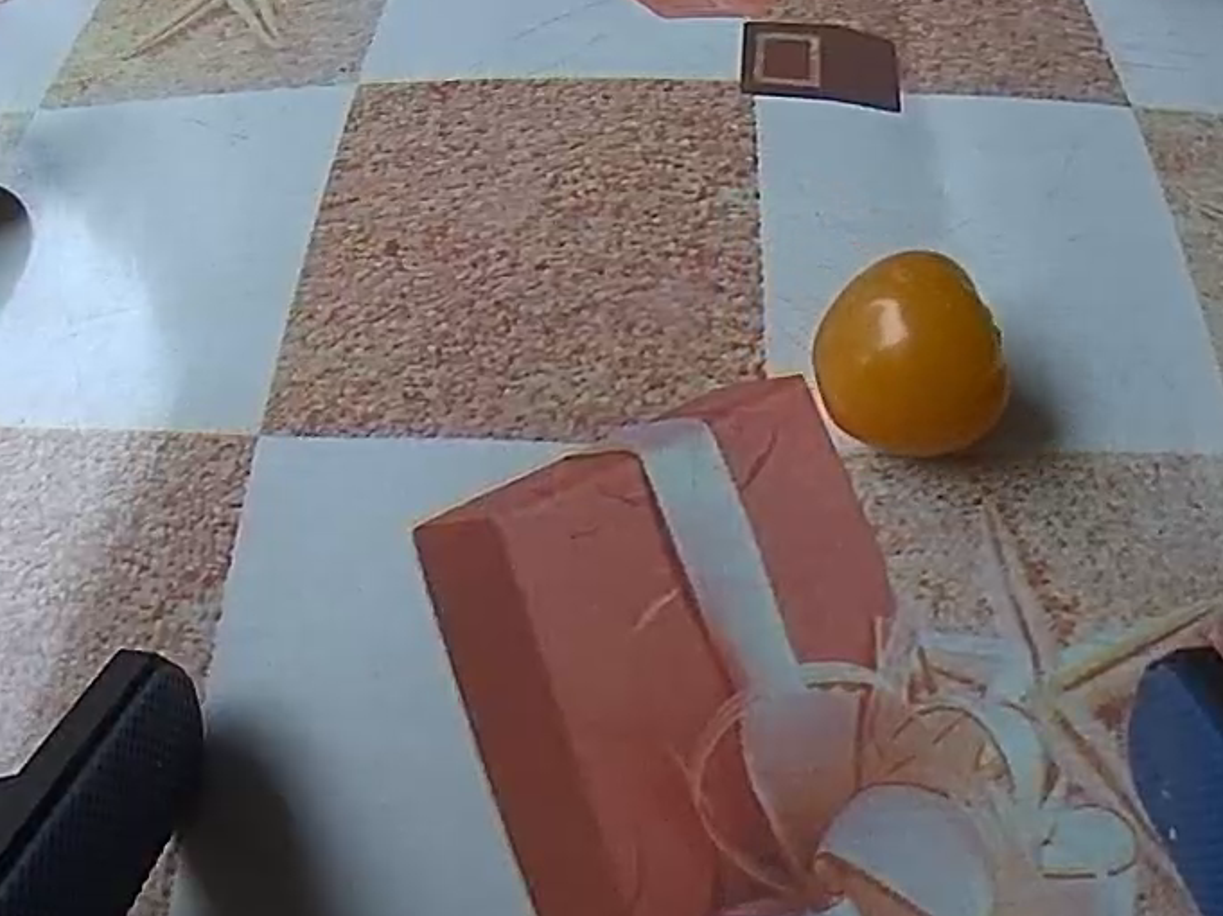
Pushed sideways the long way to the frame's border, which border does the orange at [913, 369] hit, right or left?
Left.
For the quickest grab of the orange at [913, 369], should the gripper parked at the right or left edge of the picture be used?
Right.
